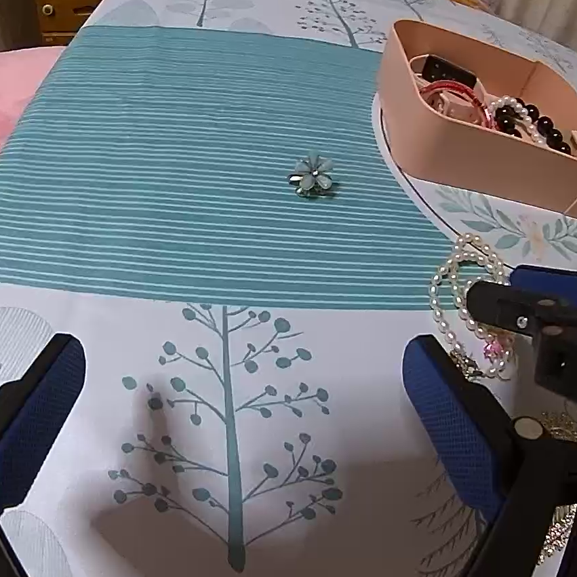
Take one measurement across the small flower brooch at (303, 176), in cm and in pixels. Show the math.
Physical size ≈ 2.1 cm
Edge pixels: (288, 179), (330, 173)
Apparent size = √((330 - 288)² + (179 - 173)²) = 42 px
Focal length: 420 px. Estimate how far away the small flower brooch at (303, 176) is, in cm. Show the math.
Distance = focal length × physical size / apparent size = 420 × 2.1 / 42 = 21.0 cm
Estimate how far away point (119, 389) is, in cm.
14.6
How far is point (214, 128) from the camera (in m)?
0.235
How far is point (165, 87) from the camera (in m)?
0.254
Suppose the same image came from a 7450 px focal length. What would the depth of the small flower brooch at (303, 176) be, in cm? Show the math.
Distance = focal length × physical size / apparent size = 7450 × 2.1 / 42 = 372.5 cm
